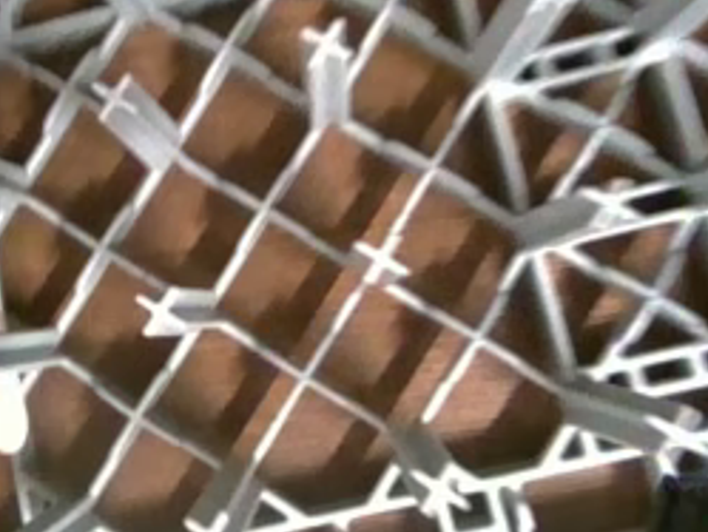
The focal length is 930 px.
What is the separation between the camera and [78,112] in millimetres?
308

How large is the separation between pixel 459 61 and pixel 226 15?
0.080 meters

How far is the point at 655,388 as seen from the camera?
293mm

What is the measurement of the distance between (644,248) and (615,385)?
0.053 metres

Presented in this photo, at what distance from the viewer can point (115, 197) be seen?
0.309 meters

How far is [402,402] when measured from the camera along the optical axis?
1.009 feet

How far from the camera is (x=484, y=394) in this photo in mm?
308

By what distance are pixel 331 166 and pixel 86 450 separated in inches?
4.92

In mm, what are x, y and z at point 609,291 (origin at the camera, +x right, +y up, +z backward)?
(78, -7, -303)

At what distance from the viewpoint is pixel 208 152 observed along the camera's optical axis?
12.22 inches

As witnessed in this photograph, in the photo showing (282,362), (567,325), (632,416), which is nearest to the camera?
(632,416)

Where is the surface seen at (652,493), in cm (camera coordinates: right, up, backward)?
(8.9, -6.8, -30.4)

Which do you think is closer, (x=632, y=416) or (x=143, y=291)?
(x=632, y=416)

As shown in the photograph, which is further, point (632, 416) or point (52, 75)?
point (52, 75)

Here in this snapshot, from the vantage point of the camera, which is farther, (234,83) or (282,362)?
(234,83)

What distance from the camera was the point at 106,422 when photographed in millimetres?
304

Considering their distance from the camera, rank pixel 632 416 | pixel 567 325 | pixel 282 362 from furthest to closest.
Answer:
pixel 567 325 > pixel 282 362 > pixel 632 416

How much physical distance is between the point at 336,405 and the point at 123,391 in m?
0.070

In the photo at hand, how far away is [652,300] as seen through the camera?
0.942ft

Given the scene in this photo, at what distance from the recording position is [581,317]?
0.997ft

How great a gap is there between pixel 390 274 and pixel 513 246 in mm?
44

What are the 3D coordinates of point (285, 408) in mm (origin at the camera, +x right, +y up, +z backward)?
(-21, -43, -283)

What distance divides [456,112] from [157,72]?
0.337 feet
